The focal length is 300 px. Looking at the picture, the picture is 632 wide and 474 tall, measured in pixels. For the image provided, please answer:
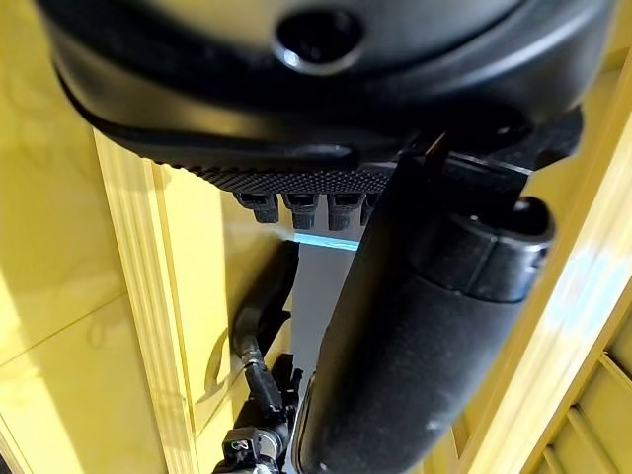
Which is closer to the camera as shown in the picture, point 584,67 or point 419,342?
point 584,67

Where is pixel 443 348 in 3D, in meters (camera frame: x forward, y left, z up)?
(0.068, -0.026, -0.023)

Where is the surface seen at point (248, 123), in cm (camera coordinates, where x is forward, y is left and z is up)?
(5.9, 1.6, 2.5)

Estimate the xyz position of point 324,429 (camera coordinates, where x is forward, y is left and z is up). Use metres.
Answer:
(0.087, 0.002, -0.052)

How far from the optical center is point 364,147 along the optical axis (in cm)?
6.2

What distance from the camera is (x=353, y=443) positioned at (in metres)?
0.08

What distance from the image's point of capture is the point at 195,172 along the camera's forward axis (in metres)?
0.08

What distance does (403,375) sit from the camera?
2.92 inches

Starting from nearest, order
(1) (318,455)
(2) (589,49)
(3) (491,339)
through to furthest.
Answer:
(2) (589,49) → (3) (491,339) → (1) (318,455)

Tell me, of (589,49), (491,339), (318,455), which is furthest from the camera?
(318,455)

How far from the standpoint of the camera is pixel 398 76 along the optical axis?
4.7 cm

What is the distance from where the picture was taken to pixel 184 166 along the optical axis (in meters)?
0.07

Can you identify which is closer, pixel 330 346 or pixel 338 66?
pixel 338 66

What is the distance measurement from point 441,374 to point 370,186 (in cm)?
5.1

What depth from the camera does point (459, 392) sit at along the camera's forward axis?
0.245 ft

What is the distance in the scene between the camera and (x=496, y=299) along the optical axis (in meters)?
0.06

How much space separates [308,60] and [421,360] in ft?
0.22

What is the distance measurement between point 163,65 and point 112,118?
0.066 ft

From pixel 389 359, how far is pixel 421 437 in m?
0.03

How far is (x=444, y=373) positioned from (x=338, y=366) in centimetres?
2.7

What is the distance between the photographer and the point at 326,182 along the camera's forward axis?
0.08m

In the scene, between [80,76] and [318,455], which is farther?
[318,455]
